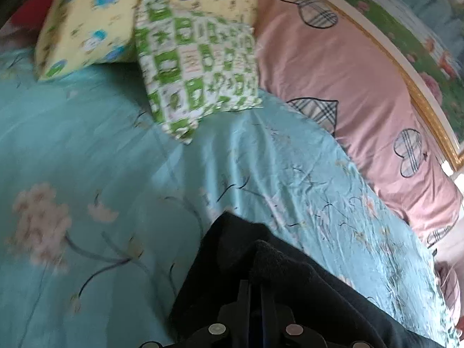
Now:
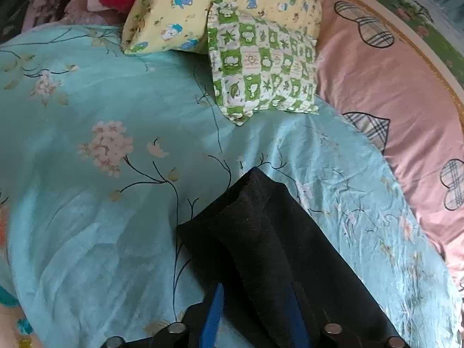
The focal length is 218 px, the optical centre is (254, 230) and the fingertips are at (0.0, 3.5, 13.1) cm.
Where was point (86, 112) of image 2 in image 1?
[1, 183]
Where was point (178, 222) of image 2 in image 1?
[164, 309]
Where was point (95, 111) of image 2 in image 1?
[12, 177]
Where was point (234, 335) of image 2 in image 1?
out of view
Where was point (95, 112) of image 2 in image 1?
[13, 178]
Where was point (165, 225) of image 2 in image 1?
[151, 321]
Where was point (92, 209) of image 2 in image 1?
[57, 333]
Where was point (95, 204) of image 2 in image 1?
[57, 325]
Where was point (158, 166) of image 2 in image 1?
[111, 237]
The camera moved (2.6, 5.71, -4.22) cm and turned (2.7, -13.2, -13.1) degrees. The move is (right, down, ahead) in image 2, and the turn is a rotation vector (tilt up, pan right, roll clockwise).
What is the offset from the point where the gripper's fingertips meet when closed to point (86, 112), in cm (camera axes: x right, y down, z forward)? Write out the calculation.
In image 1: (1, 183)
Lens distortion: too large to triangulate
Depth by eye ≈ 15.9 cm
Right of the camera ≈ -18.7 cm
Down from the camera ≈ -13.1 cm
From the fingertips = (right, down, depth) - fingertips = (-18.7, -13.1, 15.9) - (0.0, 3.5, 13.1) = (-18.7, -16.6, 2.8) cm
Would the fingertips close on that exact spot? no
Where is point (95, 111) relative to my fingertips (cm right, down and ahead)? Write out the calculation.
In image 1: (12, 177)
Lens distortion: too large to triangulate
Depth by eye ≈ 16.8 cm
Right of the camera ≈ -18.0 cm
Down from the camera ≈ -13.5 cm
From the fingertips = (right, down, depth) - fingertips = (-18.0, -13.5, 16.8) - (0.0, 3.5, 13.1) = (-18.0, -17.0, 3.7) cm
Would the fingertips close on that exact spot? no
